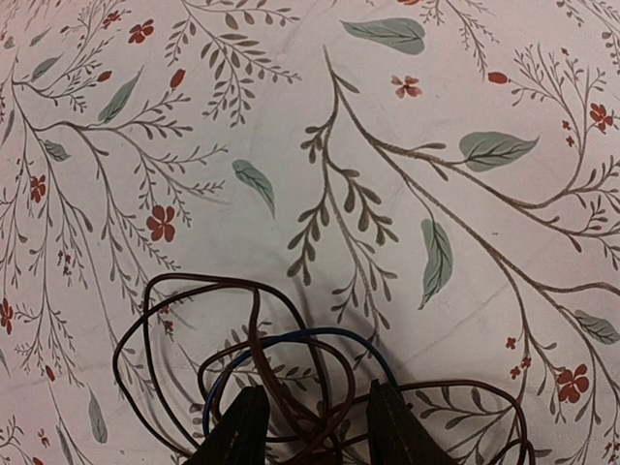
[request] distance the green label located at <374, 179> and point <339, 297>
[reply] I don't see a green label.
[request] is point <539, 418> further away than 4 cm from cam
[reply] Yes
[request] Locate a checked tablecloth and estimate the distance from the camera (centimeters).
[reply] I can't tell, because I don't see any checked tablecloth.
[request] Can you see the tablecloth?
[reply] Yes
